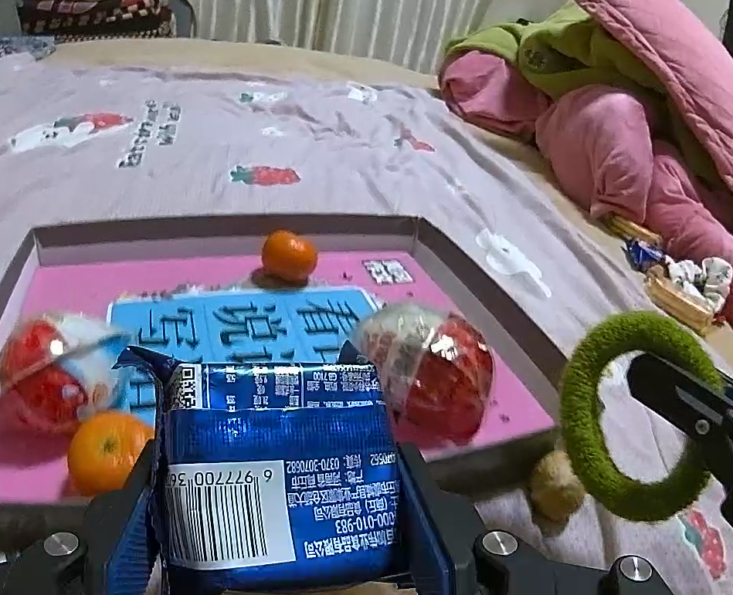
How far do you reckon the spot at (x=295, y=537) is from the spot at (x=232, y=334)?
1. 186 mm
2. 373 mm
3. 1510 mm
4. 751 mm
1
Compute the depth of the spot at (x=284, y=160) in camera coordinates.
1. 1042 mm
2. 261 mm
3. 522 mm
3
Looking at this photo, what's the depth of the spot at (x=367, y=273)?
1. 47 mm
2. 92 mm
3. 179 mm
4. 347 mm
4
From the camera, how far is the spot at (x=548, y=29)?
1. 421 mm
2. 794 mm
2
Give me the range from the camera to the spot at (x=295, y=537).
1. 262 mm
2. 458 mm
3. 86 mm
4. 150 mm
3
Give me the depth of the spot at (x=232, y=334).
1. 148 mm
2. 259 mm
2
